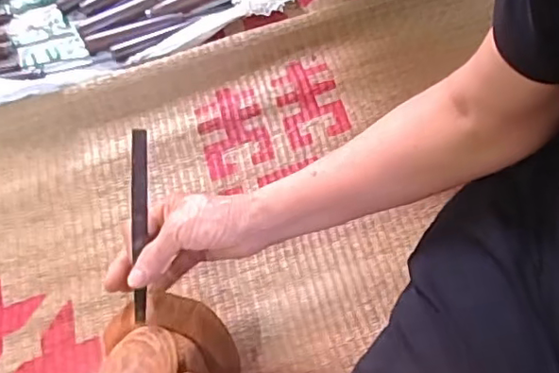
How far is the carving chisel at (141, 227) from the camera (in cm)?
50.8
